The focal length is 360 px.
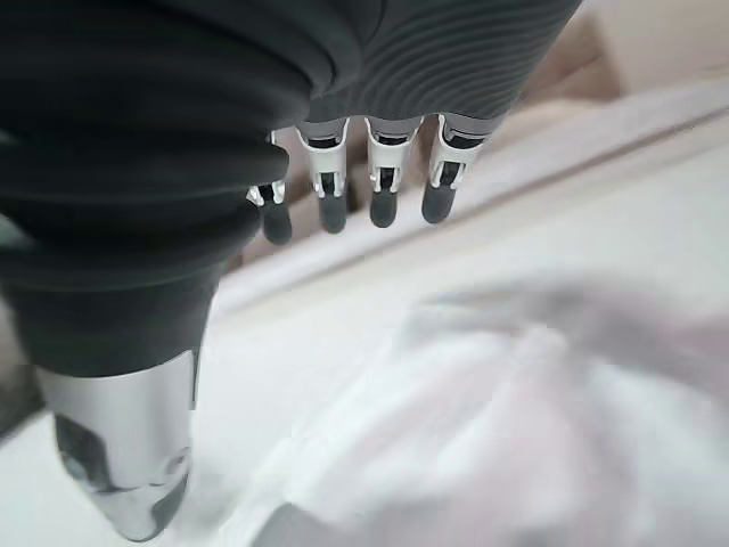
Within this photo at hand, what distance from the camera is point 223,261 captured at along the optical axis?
7.0cm

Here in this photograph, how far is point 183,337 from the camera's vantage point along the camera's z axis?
68 millimetres

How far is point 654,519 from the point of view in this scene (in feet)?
0.470

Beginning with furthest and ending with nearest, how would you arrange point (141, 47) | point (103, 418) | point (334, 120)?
1. point (334, 120)
2. point (103, 418)
3. point (141, 47)

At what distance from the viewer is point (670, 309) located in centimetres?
21.7

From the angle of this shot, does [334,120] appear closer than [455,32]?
No

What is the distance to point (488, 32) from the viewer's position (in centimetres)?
6.8

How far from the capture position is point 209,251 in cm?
6.1

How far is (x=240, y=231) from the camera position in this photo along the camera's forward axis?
0.067 meters

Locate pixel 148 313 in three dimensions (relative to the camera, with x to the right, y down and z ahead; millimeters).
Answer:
(-33, 4, 59)

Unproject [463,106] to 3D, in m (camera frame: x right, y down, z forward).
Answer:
(0.029, -0.047, 0.093)

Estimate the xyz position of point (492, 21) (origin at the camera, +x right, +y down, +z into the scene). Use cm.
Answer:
(2.6, -4.9, 6.5)

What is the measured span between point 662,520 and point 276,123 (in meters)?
0.199

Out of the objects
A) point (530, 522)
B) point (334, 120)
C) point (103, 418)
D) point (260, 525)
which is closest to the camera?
point (103, 418)

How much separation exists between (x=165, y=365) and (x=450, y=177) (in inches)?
5.15

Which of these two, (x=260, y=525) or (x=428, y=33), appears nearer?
(x=428, y=33)

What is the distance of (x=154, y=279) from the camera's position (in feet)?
0.185

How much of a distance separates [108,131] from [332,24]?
0.124ft

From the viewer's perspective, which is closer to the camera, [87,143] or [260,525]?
[87,143]

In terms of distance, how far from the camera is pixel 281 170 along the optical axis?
7.5 cm

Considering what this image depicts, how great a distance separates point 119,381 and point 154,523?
4.3 cm

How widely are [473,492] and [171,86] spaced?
206 millimetres

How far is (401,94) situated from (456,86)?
1.2 centimetres
